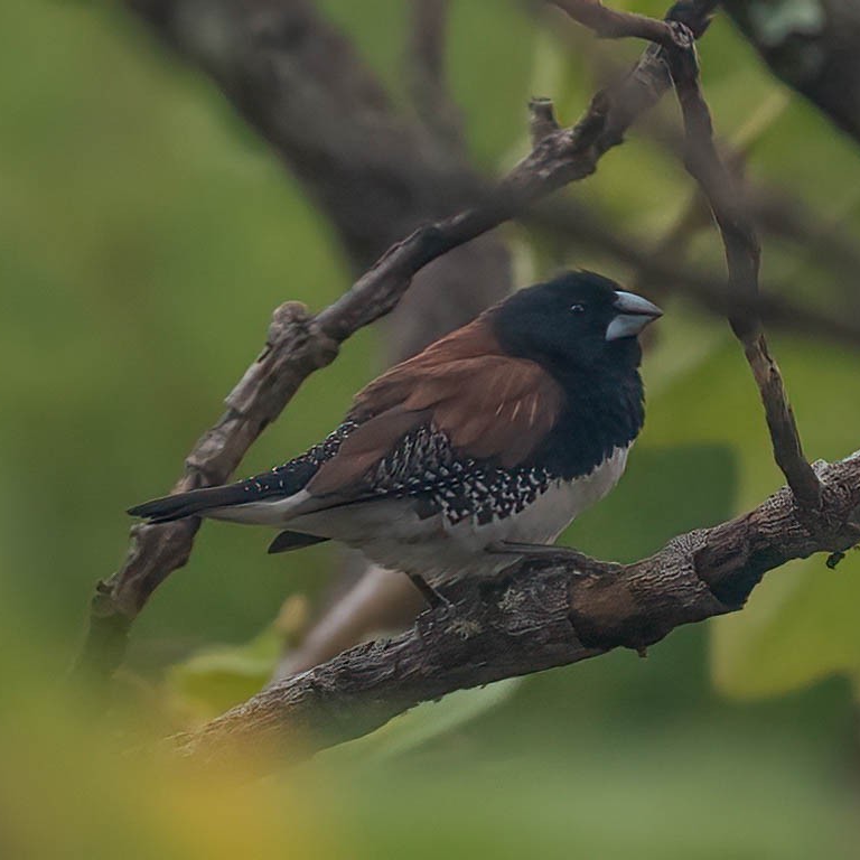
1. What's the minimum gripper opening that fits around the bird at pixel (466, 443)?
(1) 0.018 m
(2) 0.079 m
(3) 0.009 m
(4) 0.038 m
(4)
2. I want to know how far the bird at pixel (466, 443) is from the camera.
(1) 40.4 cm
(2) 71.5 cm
(1)
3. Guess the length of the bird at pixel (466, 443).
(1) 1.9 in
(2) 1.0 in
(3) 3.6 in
(3)
